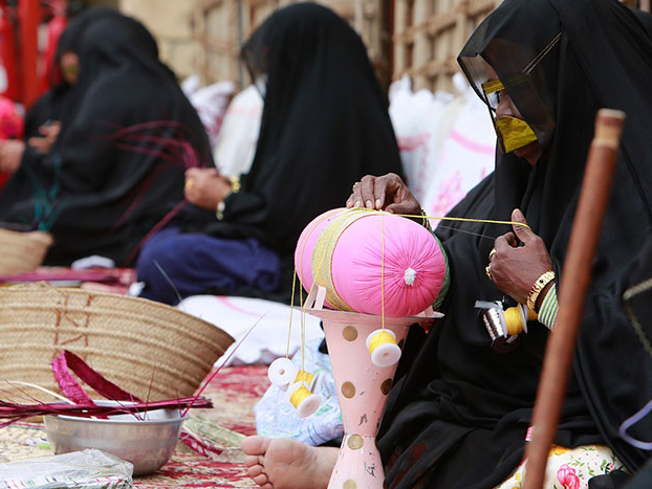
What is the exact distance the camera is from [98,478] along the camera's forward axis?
208cm

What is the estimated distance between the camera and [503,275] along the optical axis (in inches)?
76.4

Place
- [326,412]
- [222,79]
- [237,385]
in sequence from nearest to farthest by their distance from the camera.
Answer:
[326,412]
[237,385]
[222,79]

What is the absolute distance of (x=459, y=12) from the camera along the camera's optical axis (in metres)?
4.82

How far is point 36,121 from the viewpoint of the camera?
22.0ft

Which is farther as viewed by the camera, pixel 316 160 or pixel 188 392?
pixel 316 160

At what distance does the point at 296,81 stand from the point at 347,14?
1888 millimetres

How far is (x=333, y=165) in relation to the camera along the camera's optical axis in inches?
163

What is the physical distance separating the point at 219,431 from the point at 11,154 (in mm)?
3650

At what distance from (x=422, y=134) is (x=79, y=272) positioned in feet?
6.34

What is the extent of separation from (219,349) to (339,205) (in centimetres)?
145

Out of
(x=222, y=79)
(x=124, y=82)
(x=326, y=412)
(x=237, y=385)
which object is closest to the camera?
(x=326, y=412)

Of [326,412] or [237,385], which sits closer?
[326,412]

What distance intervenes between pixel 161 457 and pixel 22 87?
29.0ft

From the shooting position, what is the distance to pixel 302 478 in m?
2.34

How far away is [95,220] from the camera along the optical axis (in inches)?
230

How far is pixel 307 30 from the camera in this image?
430 cm

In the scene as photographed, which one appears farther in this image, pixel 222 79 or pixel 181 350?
pixel 222 79

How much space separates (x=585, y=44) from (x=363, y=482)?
2.80ft

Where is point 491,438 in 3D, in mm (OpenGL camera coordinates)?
(290, -341, -2012)

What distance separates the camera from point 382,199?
7.14ft

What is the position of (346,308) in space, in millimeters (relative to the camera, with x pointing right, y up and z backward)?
(35, -109, -1948)

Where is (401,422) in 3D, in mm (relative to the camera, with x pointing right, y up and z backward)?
(145, -340, -2182)
